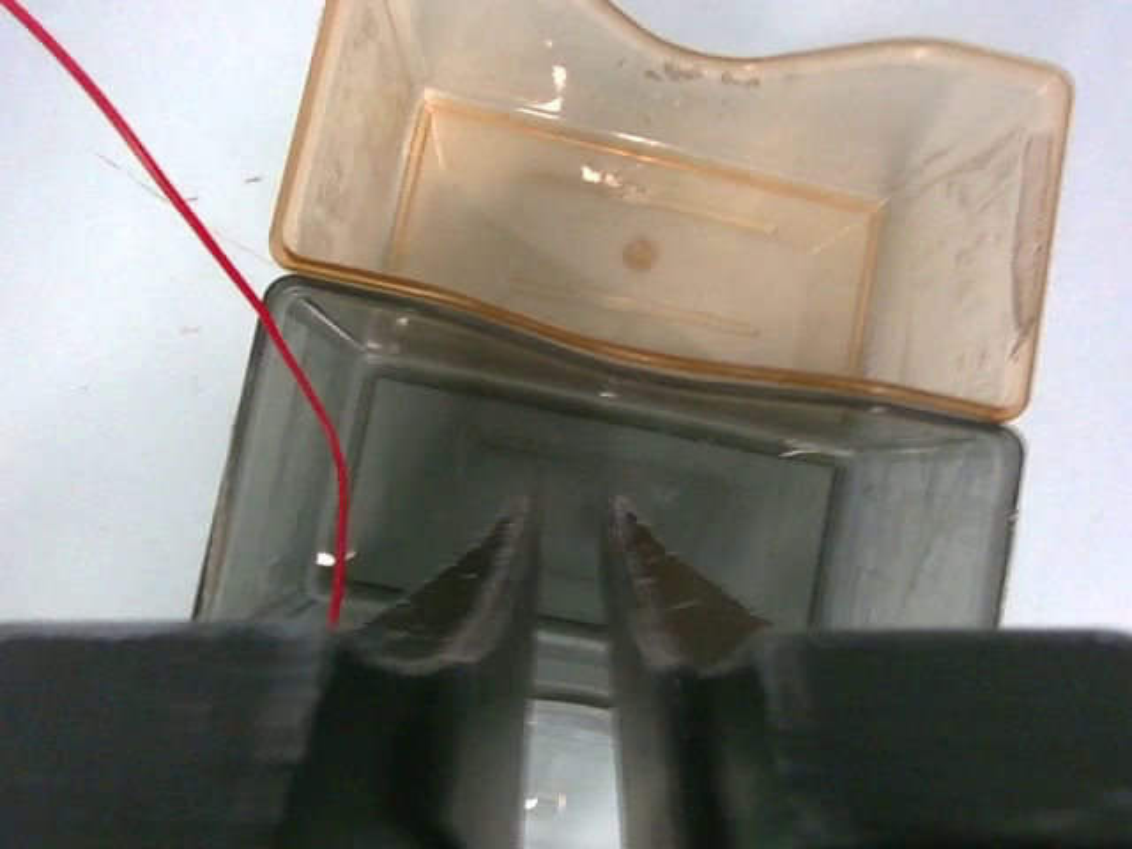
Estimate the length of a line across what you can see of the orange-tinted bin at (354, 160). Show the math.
Actual span ≈ 16.1 cm
Edges: (296, 125), (1051, 245)
Span in the image = √((1051 - 296)² + (245 - 125)²) = 764 px
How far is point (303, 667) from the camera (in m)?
0.034
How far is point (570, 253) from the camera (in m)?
0.206
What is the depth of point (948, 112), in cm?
17.0
